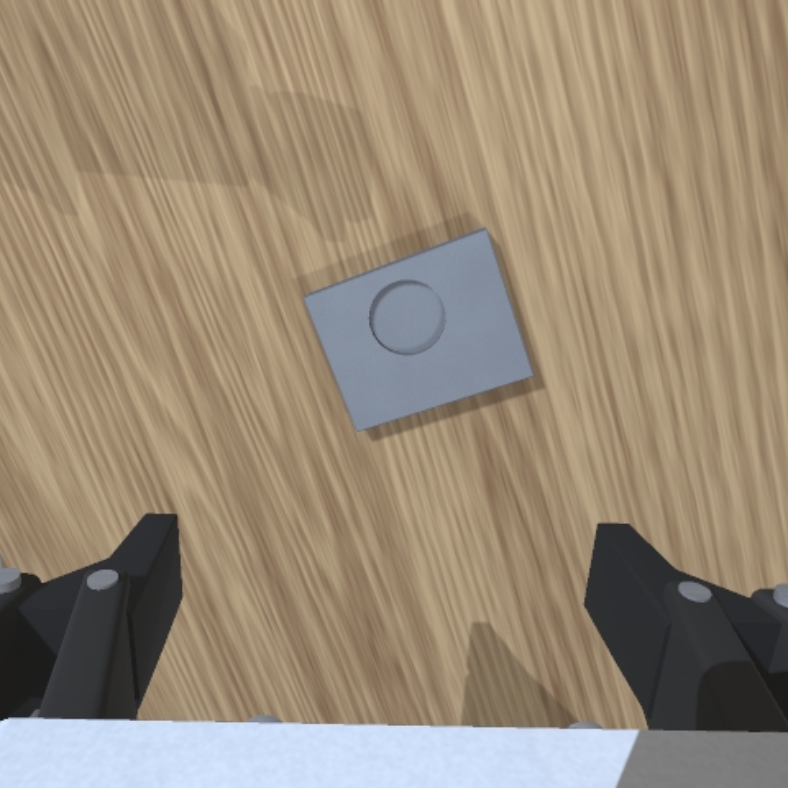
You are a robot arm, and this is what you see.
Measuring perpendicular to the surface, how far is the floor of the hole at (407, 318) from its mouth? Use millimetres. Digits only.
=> 3
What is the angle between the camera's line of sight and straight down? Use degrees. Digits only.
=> 18
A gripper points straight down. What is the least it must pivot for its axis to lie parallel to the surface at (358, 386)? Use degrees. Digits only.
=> 90
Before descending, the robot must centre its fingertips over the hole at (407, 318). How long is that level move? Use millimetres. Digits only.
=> 25
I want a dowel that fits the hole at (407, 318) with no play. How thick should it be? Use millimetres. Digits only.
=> 27
